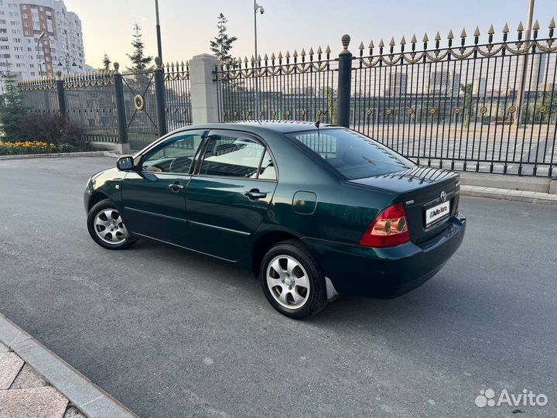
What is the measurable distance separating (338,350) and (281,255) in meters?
0.87

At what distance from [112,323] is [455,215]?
3.15 meters

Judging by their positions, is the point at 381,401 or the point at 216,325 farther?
the point at 216,325

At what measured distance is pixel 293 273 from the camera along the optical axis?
3455mm

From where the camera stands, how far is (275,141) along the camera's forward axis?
368 cm

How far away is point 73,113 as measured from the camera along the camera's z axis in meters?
18.4

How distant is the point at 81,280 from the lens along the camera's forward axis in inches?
173

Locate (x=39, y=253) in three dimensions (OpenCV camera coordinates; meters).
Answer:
(-2.95, 0.55, 5.24)

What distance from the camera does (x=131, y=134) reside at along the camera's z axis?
1652 cm

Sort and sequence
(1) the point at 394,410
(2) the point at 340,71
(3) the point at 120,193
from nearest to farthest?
1. (1) the point at 394,410
2. (3) the point at 120,193
3. (2) the point at 340,71

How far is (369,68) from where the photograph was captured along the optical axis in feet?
31.9

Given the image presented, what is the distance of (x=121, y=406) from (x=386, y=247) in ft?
6.47

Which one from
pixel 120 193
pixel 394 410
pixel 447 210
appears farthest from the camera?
pixel 120 193

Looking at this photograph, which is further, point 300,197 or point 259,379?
point 300,197

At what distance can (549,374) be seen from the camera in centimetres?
276

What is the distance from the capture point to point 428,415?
242 cm

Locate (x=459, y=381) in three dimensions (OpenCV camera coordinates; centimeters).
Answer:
(116, 110, 272)

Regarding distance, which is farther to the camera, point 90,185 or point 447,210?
point 90,185

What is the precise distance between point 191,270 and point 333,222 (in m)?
2.08

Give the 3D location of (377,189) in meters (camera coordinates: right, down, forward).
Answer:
(0.73, -0.15, 3.13)

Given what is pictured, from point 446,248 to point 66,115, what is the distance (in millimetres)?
18541

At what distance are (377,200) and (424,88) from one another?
7.65 m

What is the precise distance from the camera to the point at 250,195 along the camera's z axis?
11.9 feet
